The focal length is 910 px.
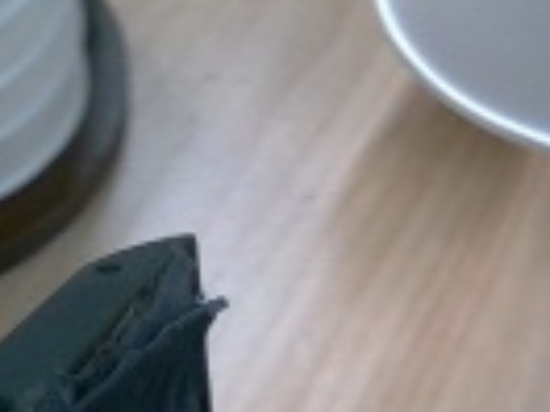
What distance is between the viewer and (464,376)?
0.199 m

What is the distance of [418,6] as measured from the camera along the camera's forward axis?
0.198 metres

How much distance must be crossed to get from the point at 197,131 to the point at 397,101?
0.173 feet

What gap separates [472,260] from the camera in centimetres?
21.6

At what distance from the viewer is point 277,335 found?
0.200 meters

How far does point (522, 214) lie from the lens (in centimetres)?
22.5

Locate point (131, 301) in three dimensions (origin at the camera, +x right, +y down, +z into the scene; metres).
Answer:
(-0.013, 0.009, 0.087)

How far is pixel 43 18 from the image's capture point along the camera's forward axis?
0.585 feet

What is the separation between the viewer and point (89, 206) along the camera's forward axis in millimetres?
213

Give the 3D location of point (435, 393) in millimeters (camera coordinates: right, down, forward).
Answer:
(36, 42, 196)

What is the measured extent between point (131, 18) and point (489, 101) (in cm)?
9.9

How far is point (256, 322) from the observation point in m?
0.202

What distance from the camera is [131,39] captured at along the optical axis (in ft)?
0.789

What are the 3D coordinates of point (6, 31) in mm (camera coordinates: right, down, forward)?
(-44, -29, 168)
